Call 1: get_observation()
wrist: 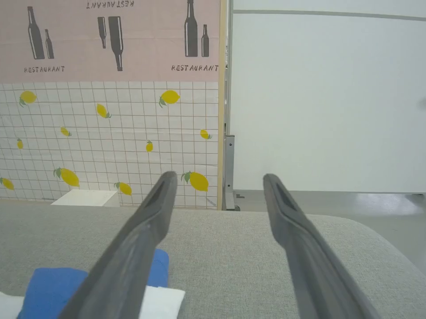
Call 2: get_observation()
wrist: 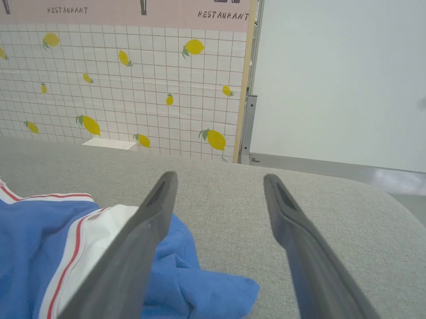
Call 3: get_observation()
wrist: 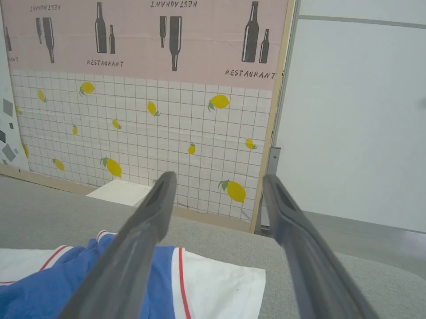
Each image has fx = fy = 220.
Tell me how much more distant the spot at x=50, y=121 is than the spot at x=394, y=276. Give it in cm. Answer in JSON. {"answer_cm": 71.7}
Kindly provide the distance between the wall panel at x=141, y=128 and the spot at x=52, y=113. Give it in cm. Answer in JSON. {"answer_cm": 49.5}
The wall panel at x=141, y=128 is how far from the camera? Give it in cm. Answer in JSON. {"answer_cm": 94.6}
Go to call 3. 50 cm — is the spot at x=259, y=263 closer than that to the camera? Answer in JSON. {"answer": true}
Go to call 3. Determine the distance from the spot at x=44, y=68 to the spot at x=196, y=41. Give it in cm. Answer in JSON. {"answer_cm": 73.9}
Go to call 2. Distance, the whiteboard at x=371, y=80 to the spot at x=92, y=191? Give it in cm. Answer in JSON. {"answer_cm": 111.1}
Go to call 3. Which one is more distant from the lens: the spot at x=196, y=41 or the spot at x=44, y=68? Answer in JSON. {"answer": "spot at x=44, y=68"}
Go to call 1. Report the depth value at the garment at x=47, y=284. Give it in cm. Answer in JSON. {"answer_cm": 19.1}
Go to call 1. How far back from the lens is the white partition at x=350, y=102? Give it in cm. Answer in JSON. {"answer_cm": 99.3}
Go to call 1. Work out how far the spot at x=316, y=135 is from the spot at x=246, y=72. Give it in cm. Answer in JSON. {"answer_cm": 44.6}
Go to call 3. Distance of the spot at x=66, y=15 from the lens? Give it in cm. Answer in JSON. {"answer_cm": 87.3}
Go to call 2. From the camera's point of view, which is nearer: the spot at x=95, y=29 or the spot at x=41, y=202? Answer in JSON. {"answer": "spot at x=41, y=202"}
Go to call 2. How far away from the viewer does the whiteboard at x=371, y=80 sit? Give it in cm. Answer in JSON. {"answer_cm": 91.9}
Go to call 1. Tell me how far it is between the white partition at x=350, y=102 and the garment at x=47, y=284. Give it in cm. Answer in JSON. {"answer_cm": 117.5}
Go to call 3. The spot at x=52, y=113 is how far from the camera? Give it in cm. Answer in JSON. {"answer_cm": 104.8}
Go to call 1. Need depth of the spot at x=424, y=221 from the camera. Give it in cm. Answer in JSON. {"answer_cm": 102.3}
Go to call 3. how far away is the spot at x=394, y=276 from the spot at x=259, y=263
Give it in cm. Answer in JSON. {"answer_cm": 22.5}
